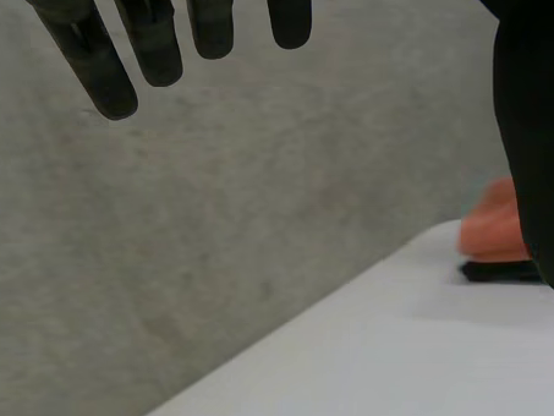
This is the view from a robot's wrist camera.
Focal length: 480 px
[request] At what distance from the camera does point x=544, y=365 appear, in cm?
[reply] 43.7
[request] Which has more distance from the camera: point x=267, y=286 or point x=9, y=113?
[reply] point x=267, y=286
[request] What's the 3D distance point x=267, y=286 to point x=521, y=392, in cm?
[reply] 46.3
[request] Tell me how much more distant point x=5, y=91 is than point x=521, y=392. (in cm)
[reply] 23.0
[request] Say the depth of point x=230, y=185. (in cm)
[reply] 79.3
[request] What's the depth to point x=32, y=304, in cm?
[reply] 64.0
